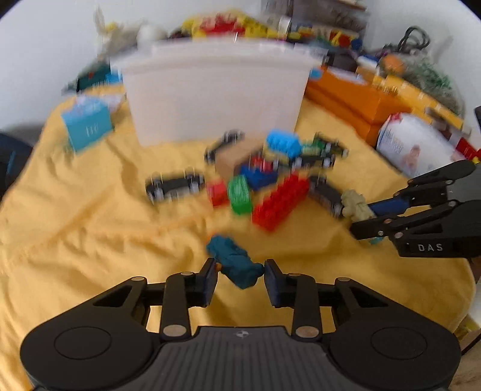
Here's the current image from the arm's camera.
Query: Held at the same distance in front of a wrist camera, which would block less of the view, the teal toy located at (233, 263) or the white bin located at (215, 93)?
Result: the teal toy
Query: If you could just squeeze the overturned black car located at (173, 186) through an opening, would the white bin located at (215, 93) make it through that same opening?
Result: no
